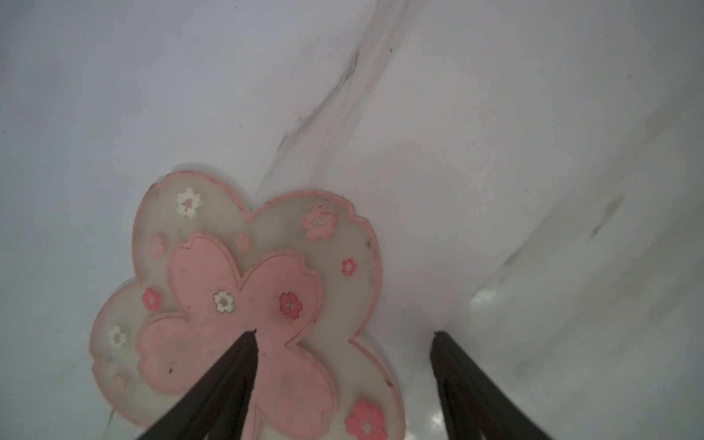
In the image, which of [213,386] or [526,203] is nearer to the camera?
[213,386]

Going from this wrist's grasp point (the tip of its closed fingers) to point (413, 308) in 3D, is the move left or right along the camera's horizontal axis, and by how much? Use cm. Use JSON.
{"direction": "right", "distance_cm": 3.0}

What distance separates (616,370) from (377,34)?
14.7 cm

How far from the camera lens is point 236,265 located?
11.2 cm

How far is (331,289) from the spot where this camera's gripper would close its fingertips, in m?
0.021

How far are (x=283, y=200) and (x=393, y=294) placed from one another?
0.195 ft

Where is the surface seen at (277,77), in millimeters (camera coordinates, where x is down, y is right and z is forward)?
(-54, -29, 109)

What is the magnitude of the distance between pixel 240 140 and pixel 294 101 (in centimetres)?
2.9

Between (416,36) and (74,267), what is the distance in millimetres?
198

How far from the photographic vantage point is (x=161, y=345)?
0.392 feet

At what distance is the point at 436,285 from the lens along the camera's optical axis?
98mm

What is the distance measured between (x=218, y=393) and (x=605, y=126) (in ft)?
0.490

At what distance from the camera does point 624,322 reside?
0.284 feet

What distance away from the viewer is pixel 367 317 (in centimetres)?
10.2

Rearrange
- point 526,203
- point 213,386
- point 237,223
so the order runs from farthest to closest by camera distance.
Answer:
point 237,223, point 526,203, point 213,386

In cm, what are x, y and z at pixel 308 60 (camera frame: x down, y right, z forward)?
(-5.9, -1.5, 10.6)

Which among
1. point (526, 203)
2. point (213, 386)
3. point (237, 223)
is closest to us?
point (213, 386)

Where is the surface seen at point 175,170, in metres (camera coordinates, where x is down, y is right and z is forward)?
(-0.017, -0.080, 0.118)

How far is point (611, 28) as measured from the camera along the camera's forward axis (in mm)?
87

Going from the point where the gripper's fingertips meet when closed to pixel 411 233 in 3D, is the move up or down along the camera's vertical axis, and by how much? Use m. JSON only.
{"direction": "up", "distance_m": 0.041}

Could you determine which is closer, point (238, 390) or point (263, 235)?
point (238, 390)

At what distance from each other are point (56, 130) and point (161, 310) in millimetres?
108

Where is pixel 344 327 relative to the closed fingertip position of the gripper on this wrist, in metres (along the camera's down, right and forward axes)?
(-0.003, 0.002, 0.009)

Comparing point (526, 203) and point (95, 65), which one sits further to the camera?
point (95, 65)

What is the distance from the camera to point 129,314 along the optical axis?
12.4cm

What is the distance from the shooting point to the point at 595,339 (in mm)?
88

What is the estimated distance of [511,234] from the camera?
9.3cm
